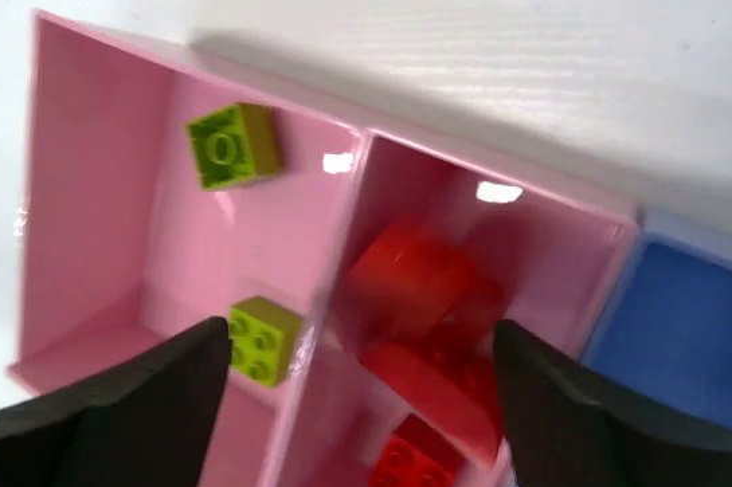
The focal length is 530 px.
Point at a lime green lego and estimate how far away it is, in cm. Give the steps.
Pixel: (235, 146)
Opposite edges: (196, 154), (274, 134)
Apparent span = √((274 - 196)² + (154 - 134)²) = 81 px
Physical span ≈ 3.6 cm
Distance from the camera = focal length × physical span / apparent span = 530 × 3.6 / 81 = 23.6 cm
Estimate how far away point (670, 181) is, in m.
0.177
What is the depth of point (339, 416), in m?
0.220
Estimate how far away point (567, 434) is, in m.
0.090
